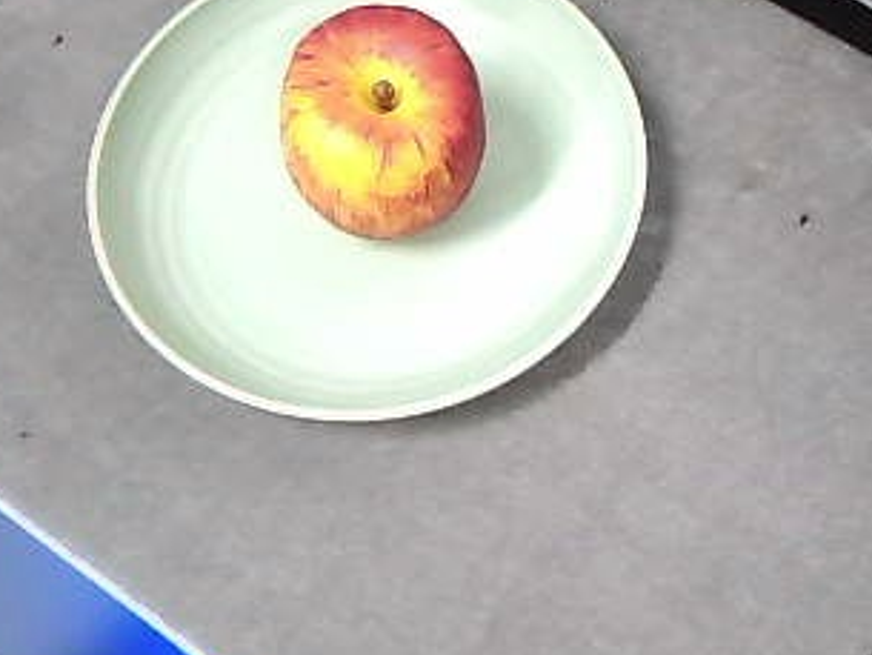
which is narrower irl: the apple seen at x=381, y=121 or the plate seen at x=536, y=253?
apple

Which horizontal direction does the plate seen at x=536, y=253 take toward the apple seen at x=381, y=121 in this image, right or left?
left

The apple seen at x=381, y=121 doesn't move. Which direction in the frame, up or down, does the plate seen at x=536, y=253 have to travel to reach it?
up

